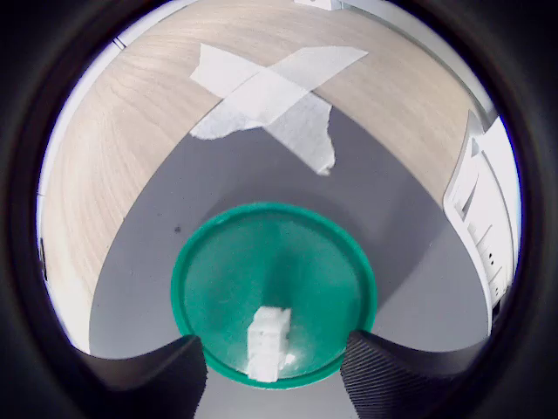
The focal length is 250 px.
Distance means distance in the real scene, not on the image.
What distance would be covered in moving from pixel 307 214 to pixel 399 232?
0.041 m

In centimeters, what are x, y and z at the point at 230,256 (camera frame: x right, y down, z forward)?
(-2.0, 1.6, 9.6)

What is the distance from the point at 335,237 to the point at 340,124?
0.164 ft

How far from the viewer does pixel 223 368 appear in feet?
0.292

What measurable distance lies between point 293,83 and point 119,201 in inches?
4.48

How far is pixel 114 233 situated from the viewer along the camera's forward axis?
10.7 cm

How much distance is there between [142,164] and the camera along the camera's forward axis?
0.357 feet

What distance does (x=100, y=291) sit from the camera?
104 millimetres

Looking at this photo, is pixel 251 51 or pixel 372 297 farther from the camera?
pixel 251 51

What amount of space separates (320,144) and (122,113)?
0.141 meters

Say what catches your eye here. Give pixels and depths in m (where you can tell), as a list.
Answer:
- tiny white terminal (268, 341)
- green lid (261, 252): 0.095 m

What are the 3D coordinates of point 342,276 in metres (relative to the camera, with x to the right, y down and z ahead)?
(0.023, 0.023, 0.090)

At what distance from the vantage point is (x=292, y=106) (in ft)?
0.339

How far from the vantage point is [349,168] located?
0.320 ft

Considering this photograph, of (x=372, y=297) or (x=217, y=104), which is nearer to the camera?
(x=372, y=297)

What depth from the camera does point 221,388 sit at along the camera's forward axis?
0.299 ft

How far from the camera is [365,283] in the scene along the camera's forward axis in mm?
87
